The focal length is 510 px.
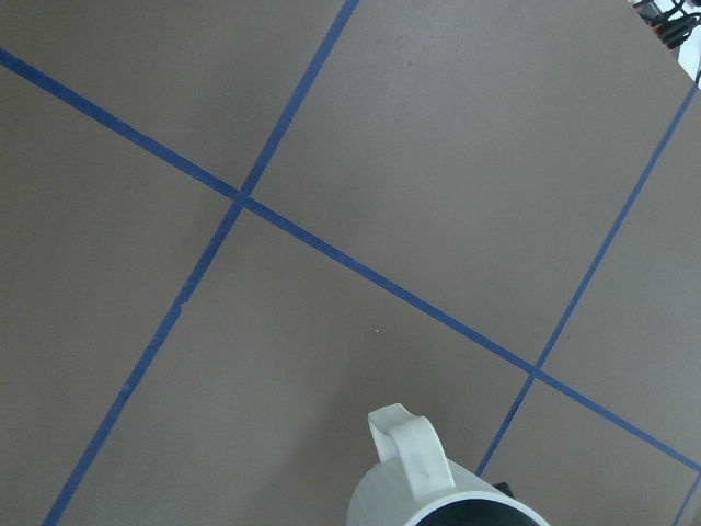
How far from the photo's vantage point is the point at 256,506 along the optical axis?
0.490 metres

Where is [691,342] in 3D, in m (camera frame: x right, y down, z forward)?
(0.465, 0.105, 0.690)

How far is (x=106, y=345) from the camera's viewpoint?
16.33 inches

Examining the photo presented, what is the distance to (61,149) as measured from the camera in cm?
37.9

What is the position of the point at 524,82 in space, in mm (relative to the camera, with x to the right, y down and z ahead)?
(177, -186, 518)

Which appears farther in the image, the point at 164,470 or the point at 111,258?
the point at 164,470

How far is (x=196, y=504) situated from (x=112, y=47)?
0.395 meters

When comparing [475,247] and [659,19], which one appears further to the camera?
[659,19]

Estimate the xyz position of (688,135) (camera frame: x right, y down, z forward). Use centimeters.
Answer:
(41.2, -15.9, 61.7)

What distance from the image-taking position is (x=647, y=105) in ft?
1.918

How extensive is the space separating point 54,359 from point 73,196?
0.130 metres

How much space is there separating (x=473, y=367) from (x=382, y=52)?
33.8cm

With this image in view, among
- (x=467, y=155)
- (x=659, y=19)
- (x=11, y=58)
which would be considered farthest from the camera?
(x=659, y=19)

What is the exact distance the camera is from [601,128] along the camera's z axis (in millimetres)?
566

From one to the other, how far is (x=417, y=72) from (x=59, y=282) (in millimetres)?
356

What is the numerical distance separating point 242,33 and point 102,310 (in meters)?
0.251

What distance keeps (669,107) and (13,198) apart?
67.9 cm

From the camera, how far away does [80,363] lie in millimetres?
410

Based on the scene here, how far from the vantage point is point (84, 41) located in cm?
37.3

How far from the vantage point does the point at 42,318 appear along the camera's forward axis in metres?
0.394

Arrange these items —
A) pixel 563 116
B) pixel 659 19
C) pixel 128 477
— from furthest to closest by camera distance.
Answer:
pixel 659 19 → pixel 563 116 → pixel 128 477

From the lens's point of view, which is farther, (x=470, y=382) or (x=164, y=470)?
(x=470, y=382)

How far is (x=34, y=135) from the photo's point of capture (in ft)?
1.219
